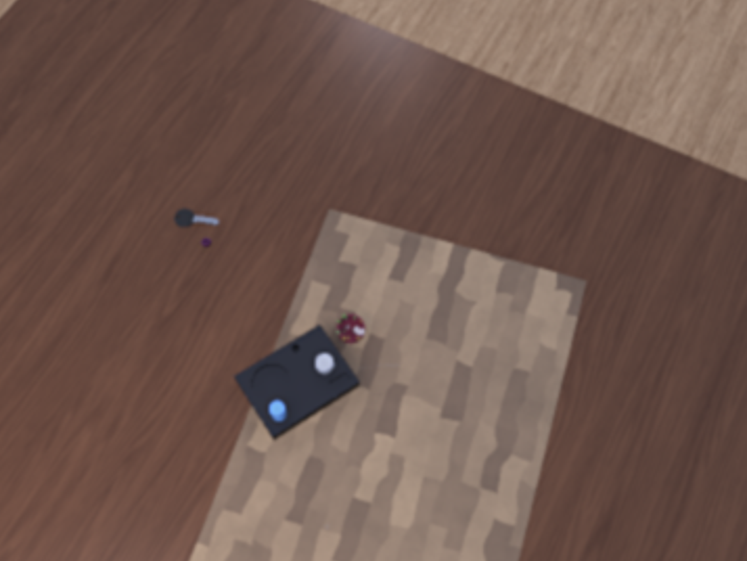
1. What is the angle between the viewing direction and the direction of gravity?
26°.
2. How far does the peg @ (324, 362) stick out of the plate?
0.01 meters.
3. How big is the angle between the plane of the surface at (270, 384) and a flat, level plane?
1°.
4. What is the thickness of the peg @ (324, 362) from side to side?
0.02 meters.
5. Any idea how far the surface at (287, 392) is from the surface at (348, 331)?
0.10 meters.
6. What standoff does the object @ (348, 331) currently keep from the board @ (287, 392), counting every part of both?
0.01 meters.
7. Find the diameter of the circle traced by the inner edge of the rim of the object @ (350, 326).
0.03 meters.
